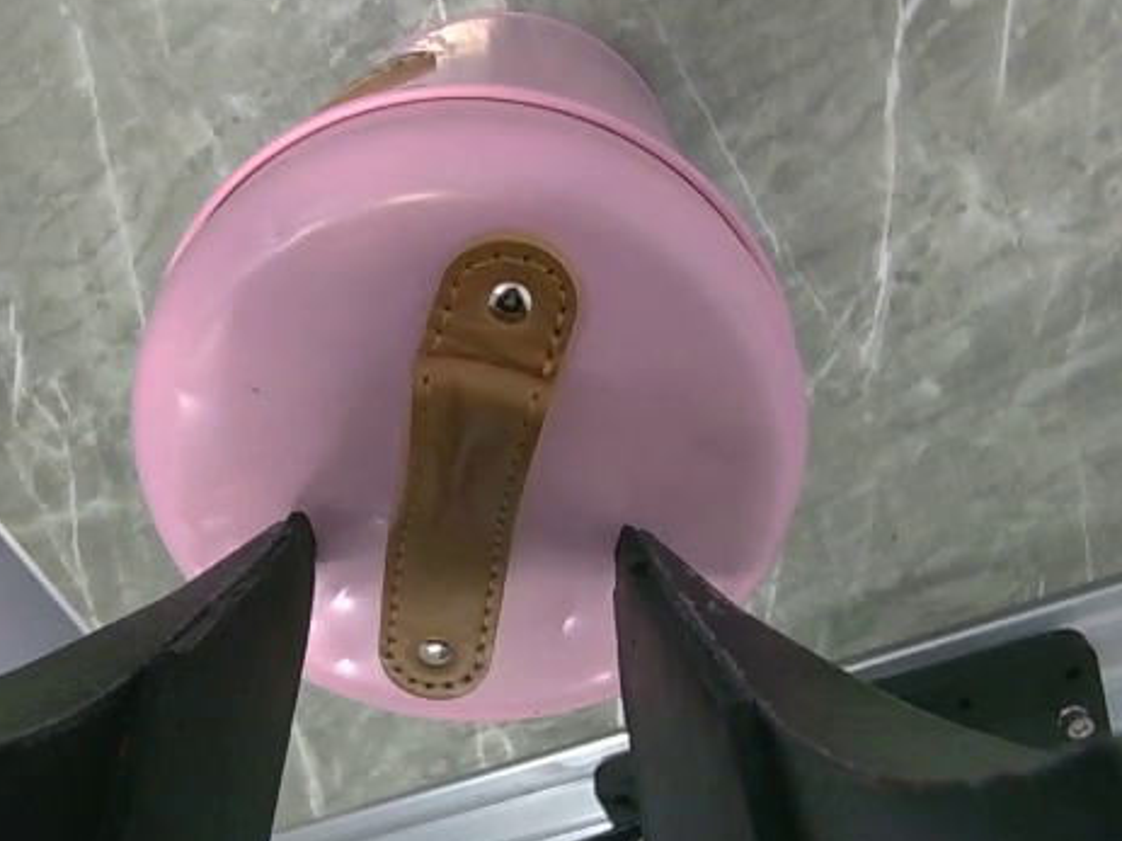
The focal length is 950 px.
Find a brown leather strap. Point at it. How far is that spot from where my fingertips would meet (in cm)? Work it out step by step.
Where the fingertips would meet: pixel (463, 545), depth ≈ 14.9 cm
Brown leather strap: pixel (468, 464), depth ≈ 13.3 cm
Forward = object depth - fingertip depth = 13.3 - 14.9 = -1.6 cm
Right of the fingertips ≈ 0.1 cm
Down from the fingertips ≈ -1.3 cm
Straight-line distance = sqrt(forward^2 + right^2 + down^2) = sqrt((-1.6)^2 + 0.1^2 + (-1.3)^2) = 2.1 cm
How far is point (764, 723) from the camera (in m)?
0.074
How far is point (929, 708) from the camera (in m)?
0.361
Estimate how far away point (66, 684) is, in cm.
8.3
